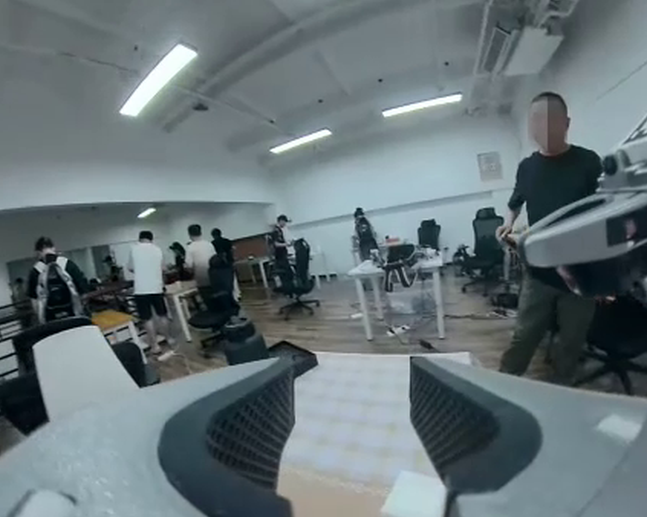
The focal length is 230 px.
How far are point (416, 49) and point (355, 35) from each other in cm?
88.9

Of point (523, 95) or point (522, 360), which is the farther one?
point (523, 95)

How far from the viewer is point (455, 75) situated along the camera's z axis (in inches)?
104.51

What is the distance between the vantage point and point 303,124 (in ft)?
12.591

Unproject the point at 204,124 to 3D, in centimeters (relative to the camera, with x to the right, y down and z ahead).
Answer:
(-211.8, -226.4, 348.9)

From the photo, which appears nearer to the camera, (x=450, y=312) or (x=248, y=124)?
(x=450, y=312)

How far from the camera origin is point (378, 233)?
15.653 ft

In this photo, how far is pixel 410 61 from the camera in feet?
8.143

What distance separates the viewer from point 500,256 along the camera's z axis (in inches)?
105.35

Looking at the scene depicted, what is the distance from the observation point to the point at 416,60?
7.986ft

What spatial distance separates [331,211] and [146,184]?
3.463 metres

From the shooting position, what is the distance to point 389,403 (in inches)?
21.01

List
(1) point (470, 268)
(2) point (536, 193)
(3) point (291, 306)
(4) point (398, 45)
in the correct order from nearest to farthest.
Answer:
1. (2) point (536, 193)
2. (4) point (398, 45)
3. (1) point (470, 268)
4. (3) point (291, 306)

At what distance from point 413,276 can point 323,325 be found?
150.4 cm

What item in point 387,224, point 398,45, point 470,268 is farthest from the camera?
point 387,224

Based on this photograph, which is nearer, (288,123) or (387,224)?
(288,123)

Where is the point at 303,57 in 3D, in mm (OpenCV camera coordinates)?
(-329, -2530, 2361)

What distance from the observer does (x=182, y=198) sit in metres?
3.468

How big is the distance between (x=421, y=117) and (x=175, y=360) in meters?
5.681

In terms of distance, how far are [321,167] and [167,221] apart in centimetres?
413.2

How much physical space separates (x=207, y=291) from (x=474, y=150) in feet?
17.113

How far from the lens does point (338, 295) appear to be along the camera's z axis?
4.094 meters

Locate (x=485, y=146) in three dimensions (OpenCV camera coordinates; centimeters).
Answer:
(311.9, -220.8, 355.0)
